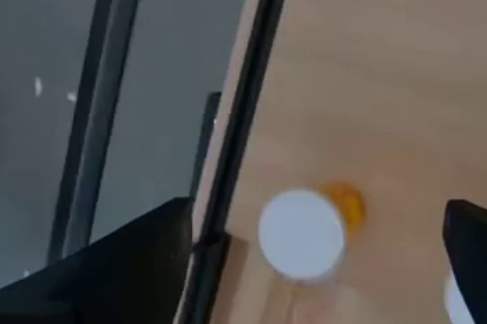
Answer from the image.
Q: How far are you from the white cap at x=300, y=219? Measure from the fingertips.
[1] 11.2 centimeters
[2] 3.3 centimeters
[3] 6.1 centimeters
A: 1
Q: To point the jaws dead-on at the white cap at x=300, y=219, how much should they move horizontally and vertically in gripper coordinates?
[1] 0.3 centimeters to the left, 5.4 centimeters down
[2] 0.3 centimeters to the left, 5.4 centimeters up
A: 1
